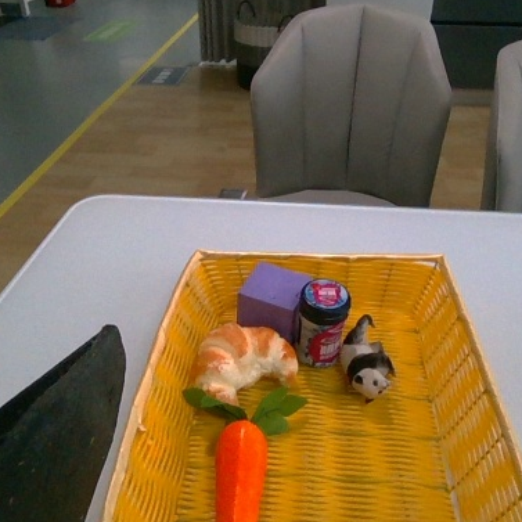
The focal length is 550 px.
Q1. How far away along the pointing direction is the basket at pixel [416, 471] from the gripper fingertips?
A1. 21.5 cm

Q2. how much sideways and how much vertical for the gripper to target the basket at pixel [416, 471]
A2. right 9.5 cm / down 32.4 cm

